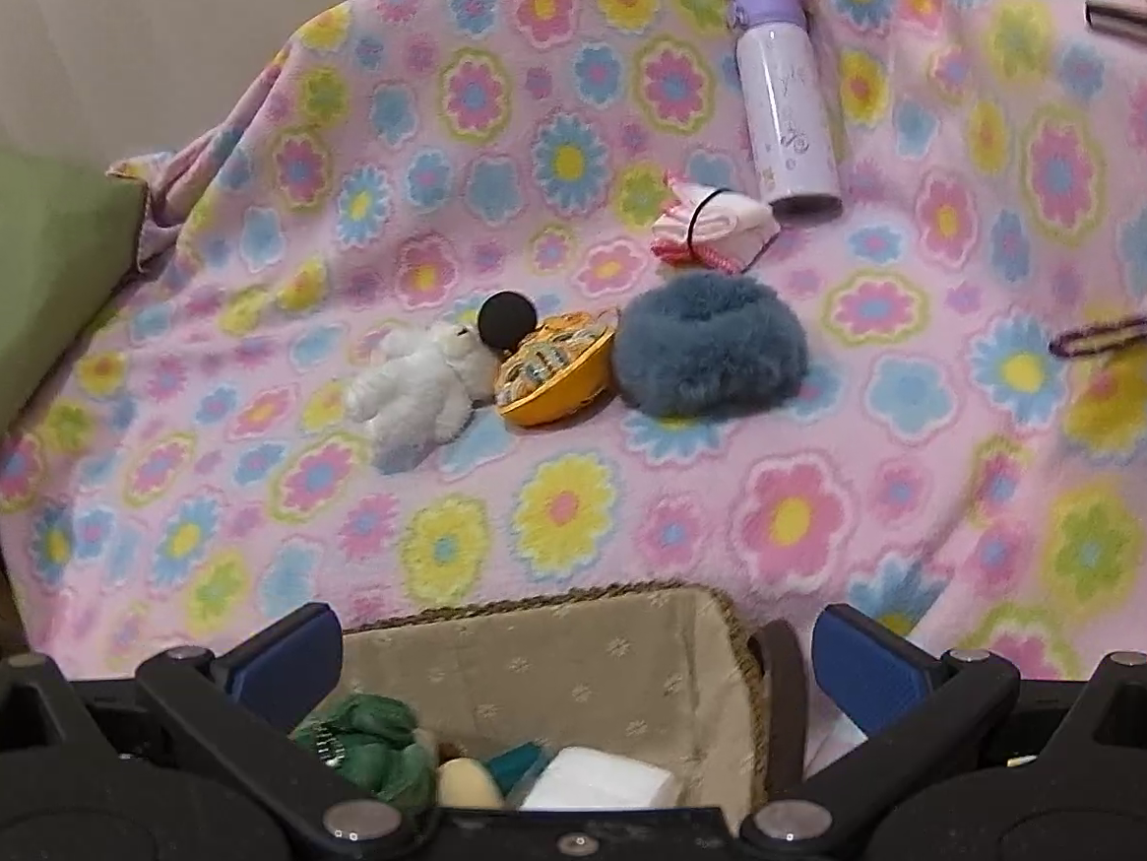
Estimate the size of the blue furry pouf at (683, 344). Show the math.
Physical size ≈ 10.5 cm
Opposite edges: (612, 352), (804, 331)
Size in pixels = √((804 - 612)² + (352 - 331)²) = 193 px
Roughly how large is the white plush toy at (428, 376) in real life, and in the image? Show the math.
Physical size ≈ 9.3 cm
Opposite edges: (368, 437), (475, 330)
Size in pixels = √((475 - 368)² + (437 - 330)²) = 151 px
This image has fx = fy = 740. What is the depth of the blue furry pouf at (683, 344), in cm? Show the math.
Depth = focal length · physical size / size in pixels = 740 · 10.5 / 193 = 40.3 cm
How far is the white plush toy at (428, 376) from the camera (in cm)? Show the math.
Depth = focal length · physical size / size in pixels = 740 · 9.3 / 151 = 45.6 cm
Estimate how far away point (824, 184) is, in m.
0.499
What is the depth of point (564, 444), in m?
0.405
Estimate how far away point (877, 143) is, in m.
0.491
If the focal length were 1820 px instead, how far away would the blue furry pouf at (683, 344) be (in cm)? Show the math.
Depth = focal length · physical size / size in pixels = 1820 · 10.5 / 193 = 99.0 cm
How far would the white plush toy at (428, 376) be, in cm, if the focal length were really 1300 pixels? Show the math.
Depth = focal length · physical size / size in pixels = 1300 · 9.3 / 151 = 80.1 cm
